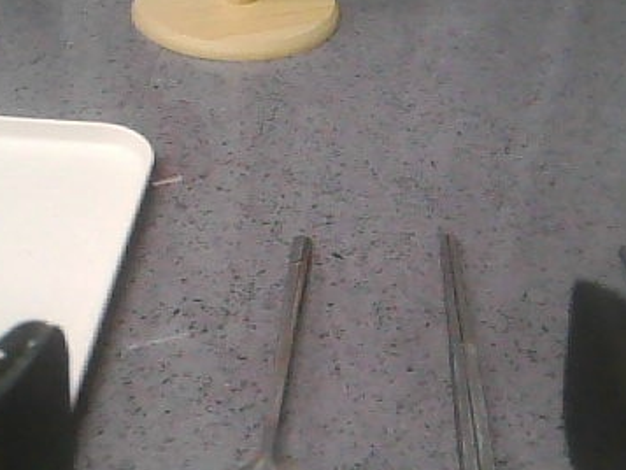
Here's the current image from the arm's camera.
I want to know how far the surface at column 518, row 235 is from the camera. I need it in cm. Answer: 43.7 centimetres
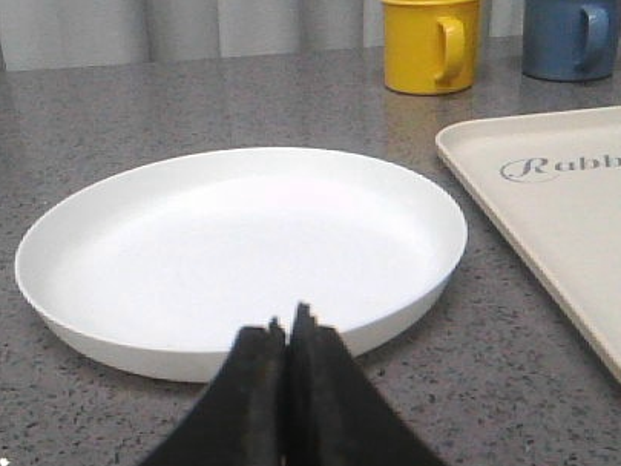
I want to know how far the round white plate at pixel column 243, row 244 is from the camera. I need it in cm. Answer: 34.8 centimetres
